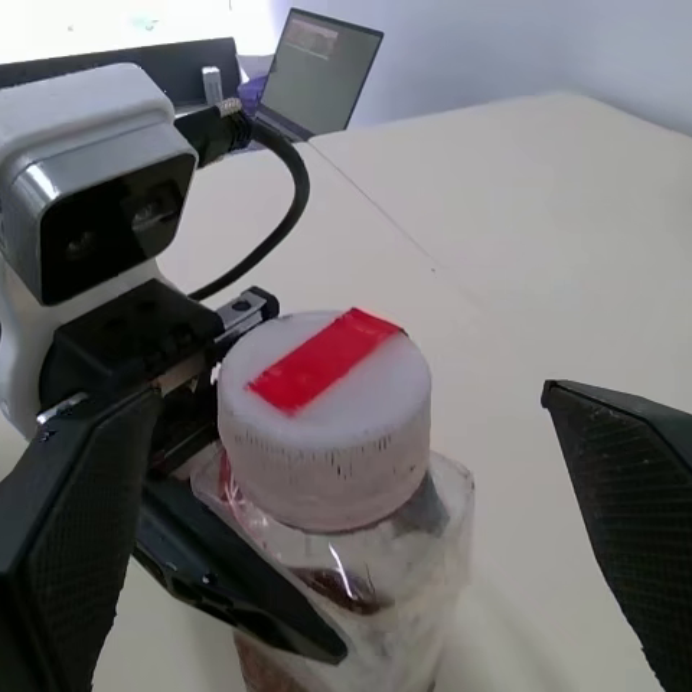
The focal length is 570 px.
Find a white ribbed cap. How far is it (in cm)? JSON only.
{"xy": [329, 467], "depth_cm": 9.6}
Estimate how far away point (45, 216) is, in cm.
10.8
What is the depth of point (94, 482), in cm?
7.3
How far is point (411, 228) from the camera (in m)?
0.520
